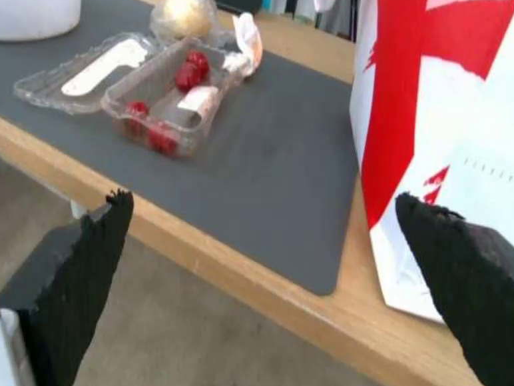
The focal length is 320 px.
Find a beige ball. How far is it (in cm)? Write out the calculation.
Location: (185, 9)
Edge pixels: (151, 13), (217, 8)
Size in the image = √((217 − 151)² + (13 − 8)²) = 66 px
True size ≈ 10.7 cm
Depth = focal length × true size ÷ size in the image = 320 × 10.7 ÷ 66 = 51.9 cm
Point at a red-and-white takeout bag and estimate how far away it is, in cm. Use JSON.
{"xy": [466, 97], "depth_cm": 18.6}
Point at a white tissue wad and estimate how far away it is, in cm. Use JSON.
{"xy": [248, 39], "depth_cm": 50.2}
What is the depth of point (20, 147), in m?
0.294
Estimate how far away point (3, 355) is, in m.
0.060
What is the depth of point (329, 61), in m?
0.652
